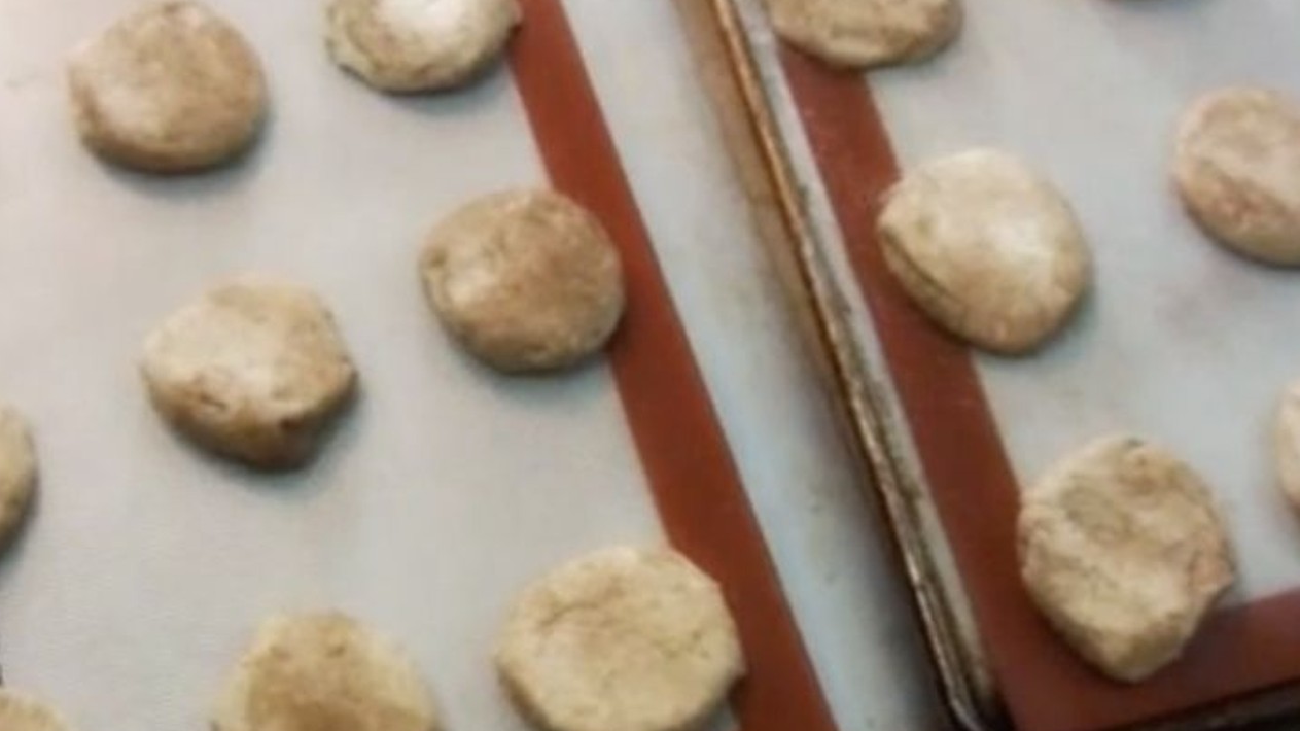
Give me the depth of the round cookie dough at x=621, y=655. Use a full sentence. -> Relative to the camera, the round cookie dough at x=621, y=655 sits at a depth of 75.5cm.
What gripper opening do I need for the raw cookie dough ball at x=1122, y=553? Use a full sentence. -> To grasp the raw cookie dough ball at x=1122, y=553, the gripper must open about 6.7cm.
Guess how far the raw cookie dough ball at x=1122, y=553 is from the lens. Use a full sentence. -> In this image, the depth of the raw cookie dough ball at x=1122, y=553 is roughly 78.5cm.
